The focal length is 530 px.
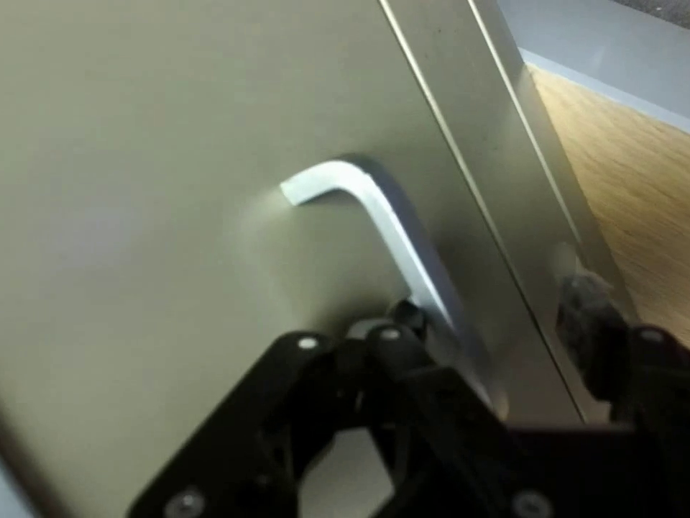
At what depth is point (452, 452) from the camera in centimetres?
8.1

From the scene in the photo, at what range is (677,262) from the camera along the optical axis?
1.033 feet

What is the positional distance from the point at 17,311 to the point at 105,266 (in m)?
0.019

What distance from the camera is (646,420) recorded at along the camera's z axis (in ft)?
0.287

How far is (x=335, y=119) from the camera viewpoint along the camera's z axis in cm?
17.5

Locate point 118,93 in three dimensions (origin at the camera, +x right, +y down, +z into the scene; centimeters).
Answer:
(-5.4, -4.0, 13.3)

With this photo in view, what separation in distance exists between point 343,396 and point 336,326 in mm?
47

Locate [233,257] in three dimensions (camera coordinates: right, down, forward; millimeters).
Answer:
(-30, 0, 145)

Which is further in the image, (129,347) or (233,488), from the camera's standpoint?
(129,347)

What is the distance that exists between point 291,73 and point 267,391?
10.4cm

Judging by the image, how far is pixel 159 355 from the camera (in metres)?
0.132

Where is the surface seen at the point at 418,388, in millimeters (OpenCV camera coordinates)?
(14, 24, 97)

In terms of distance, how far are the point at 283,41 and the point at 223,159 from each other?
1.82 inches

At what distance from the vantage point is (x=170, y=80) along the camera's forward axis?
140 millimetres

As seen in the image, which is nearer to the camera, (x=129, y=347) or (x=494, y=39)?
(x=129, y=347)

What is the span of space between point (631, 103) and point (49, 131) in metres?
0.300

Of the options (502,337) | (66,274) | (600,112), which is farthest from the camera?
(600,112)

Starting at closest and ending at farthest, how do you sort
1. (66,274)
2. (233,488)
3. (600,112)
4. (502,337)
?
(233,488) → (66,274) → (502,337) → (600,112)

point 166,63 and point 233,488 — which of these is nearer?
point 233,488

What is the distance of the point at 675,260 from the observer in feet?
1.033

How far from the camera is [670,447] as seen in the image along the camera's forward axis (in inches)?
3.06

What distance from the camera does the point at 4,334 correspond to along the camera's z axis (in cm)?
11.7

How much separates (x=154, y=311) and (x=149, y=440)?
3.1 centimetres
